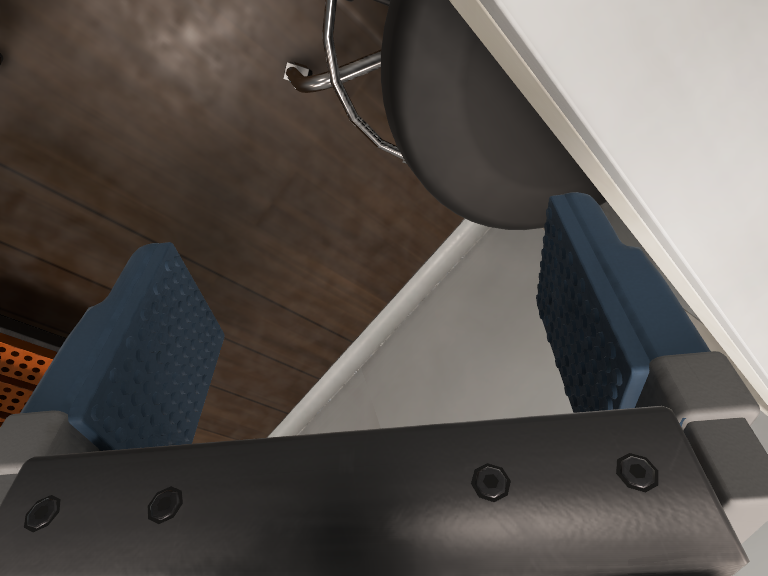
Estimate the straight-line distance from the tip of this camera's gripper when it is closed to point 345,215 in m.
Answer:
0.964

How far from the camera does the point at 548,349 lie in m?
0.869

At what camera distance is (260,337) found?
3.937 feet

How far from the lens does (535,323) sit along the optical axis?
0.917 metres

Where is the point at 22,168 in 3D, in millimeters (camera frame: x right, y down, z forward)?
(-658, -218, 862)

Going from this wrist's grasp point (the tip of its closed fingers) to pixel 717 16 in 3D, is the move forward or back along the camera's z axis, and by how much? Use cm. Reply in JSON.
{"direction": "forward", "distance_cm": 3.4}

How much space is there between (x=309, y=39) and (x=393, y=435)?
94.4 centimetres

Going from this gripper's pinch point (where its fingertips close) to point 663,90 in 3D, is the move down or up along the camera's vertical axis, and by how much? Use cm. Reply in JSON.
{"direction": "up", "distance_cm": 6.9}

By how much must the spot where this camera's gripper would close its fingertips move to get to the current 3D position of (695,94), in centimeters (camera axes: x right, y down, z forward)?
(12.3, -6.9, 4.8)

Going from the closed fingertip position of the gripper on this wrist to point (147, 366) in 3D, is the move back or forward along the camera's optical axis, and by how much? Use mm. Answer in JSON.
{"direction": "back", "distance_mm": 26}

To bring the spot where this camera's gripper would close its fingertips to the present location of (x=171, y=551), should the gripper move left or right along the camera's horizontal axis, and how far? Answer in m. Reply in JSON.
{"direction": "left", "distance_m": 0.022}

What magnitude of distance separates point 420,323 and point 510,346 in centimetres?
29.2

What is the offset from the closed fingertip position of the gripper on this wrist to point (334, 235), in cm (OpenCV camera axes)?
(-11.0, -11.8, 96.7)

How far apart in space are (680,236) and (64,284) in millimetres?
1123

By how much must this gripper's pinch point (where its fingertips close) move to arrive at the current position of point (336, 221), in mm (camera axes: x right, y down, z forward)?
(-103, -148, 949)

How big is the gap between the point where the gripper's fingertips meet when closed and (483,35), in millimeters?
114

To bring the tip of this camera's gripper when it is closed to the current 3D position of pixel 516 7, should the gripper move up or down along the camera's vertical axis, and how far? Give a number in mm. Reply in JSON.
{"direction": "up", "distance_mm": 83}

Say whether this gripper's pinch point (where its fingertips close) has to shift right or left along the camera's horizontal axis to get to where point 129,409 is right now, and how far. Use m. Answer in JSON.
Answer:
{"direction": "left", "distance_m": 0.047}

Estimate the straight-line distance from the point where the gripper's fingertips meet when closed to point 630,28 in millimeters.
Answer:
124

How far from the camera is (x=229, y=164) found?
0.952 meters
